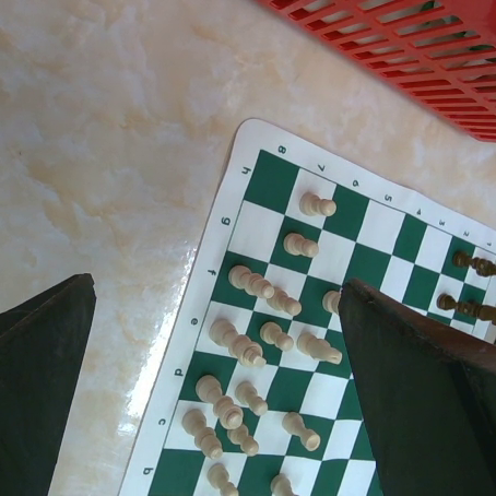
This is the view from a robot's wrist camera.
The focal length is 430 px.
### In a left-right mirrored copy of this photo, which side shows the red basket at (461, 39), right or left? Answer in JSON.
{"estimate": "left"}

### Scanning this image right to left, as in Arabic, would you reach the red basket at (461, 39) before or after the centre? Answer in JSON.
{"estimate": "before"}

